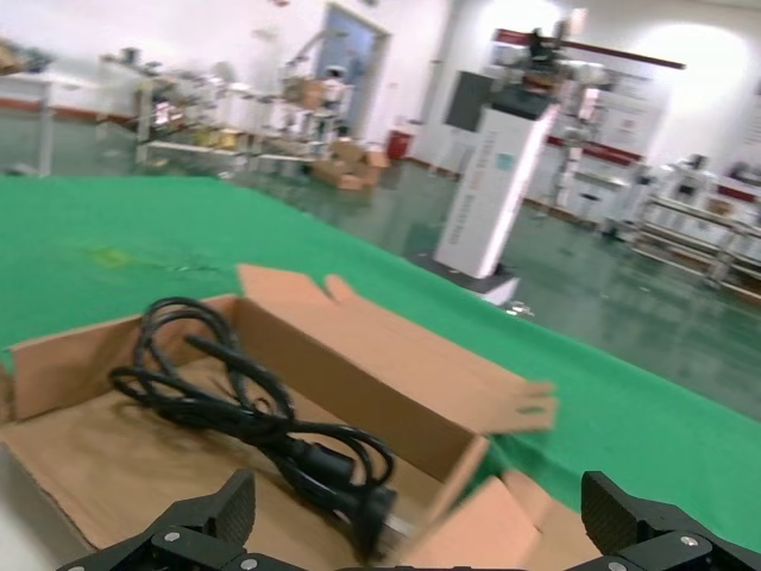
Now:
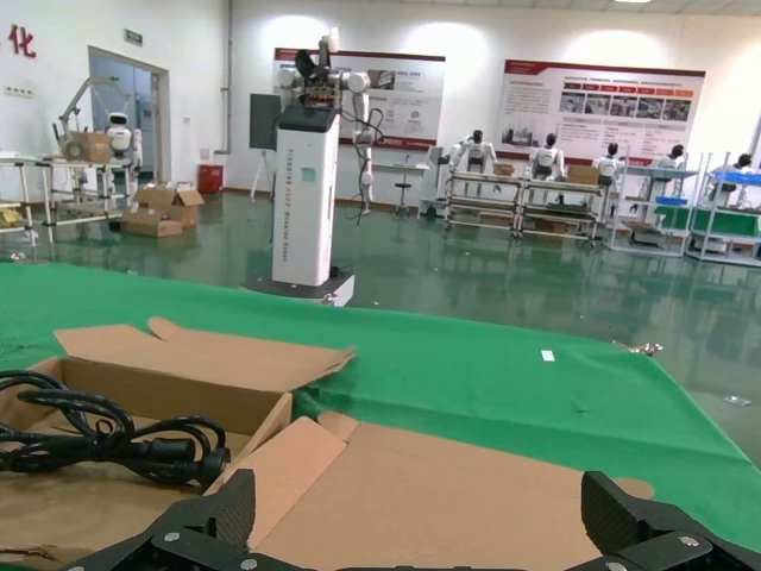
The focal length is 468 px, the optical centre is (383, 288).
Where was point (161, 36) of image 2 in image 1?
[395, 1]
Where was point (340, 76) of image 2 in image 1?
[567, 63]
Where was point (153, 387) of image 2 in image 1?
[321, 364]
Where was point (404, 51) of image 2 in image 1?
[637, 52]
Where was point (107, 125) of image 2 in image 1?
[324, 76]
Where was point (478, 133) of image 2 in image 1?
[699, 159]
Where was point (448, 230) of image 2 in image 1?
[628, 257]
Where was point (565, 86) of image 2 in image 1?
out of view
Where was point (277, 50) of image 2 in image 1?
[498, 31]
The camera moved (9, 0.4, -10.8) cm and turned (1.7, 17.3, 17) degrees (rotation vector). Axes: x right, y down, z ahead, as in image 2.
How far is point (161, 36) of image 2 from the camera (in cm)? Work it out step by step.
In image 1: (395, 1)
Lens distortion: small
Corrected for the turn = (395, 1) rotated by (-1.7, -17.3, -17) degrees = (165, 32)
Disparity in x = 165 - 161 = 4 px, too small to triangulate
Depth by eye: about 579.1 cm
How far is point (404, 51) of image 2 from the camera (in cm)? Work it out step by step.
In image 1: (637, 52)
Lens distortion: small
Corrected for the turn = (637, 52) rotated by (-1.7, -17.3, -17) degrees = (408, 50)
Disparity in x = 408 - 404 = 4 px, too small to triangulate
Depth by eye: about 620.1 cm
